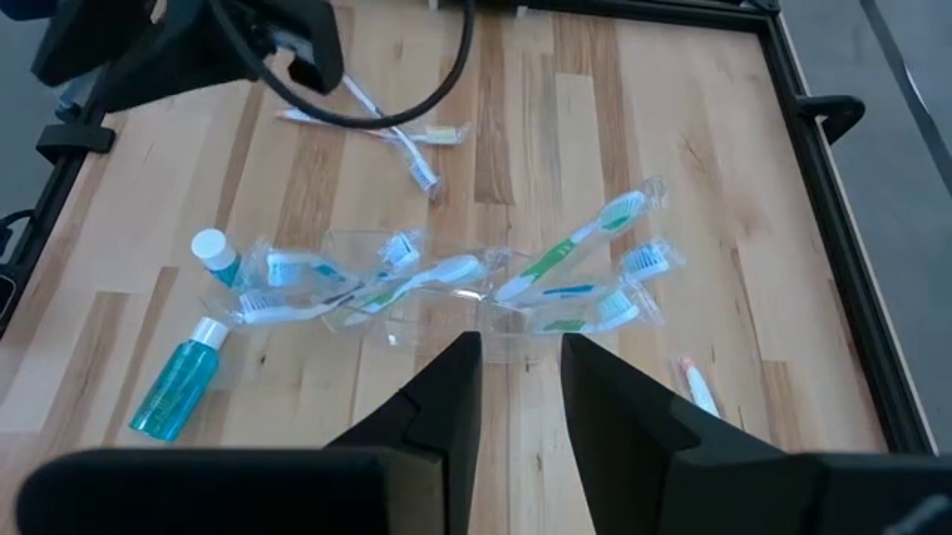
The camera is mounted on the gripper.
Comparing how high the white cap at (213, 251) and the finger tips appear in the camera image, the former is higher.
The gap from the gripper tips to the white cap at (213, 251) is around 0.284 metres.
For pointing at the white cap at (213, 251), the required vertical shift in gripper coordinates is down.
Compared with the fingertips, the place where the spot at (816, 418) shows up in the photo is lower.
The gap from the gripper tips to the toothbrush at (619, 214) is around 0.178 metres.
